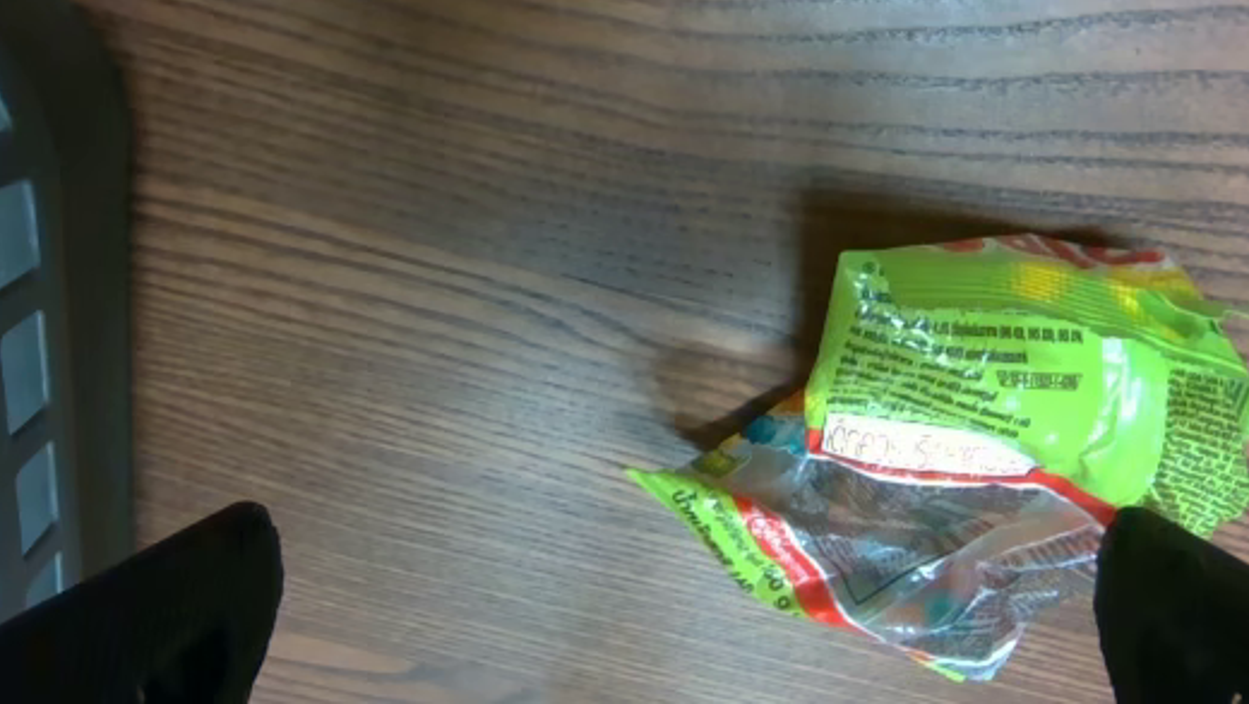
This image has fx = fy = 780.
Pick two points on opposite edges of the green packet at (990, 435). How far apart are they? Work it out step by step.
True size ≈ 12.7 cm
Edges: (812, 618), (1165, 257)
Apparent size = sqrt((1165 - 812)^2 + (618 - 257)^2) = 505 px
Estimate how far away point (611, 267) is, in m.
0.214
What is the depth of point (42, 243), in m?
0.174
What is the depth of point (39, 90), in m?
0.173
